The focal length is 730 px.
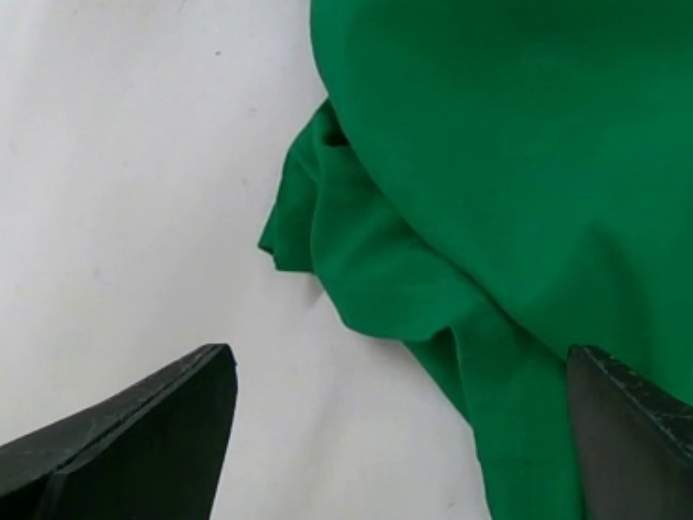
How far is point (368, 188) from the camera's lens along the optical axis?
260 mm

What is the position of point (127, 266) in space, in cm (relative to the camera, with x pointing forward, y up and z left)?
(39.6, -0.4, 11.4)

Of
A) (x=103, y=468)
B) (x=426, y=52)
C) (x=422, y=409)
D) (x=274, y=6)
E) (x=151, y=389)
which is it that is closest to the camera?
(x=103, y=468)

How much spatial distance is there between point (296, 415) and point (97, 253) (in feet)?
0.55

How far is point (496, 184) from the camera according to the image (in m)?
0.22

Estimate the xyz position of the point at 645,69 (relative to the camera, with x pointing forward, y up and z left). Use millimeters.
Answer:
(206, 56, -88)

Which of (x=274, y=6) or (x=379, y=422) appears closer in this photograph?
(x=379, y=422)

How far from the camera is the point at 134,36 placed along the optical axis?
41.9 cm

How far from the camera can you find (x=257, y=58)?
0.35m

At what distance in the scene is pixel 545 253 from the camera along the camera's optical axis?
199 mm

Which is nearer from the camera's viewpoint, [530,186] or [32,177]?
[530,186]

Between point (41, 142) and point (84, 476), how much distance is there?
416mm

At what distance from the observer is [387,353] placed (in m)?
0.29

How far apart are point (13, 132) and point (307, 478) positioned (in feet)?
1.03

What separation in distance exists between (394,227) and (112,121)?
235 mm

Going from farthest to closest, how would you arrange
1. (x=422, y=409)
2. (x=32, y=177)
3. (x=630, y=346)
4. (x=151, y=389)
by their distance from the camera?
(x=32, y=177) → (x=422, y=409) → (x=630, y=346) → (x=151, y=389)

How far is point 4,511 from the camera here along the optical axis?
0.07m

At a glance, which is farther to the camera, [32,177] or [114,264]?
[32,177]

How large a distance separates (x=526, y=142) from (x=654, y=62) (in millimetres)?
43

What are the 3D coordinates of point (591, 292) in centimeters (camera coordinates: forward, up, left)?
(19.0, -0.9, -6.6)

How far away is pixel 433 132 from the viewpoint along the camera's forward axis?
9.24 inches

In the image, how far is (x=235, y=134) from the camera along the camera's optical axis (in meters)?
0.36

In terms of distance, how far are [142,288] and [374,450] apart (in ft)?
0.54
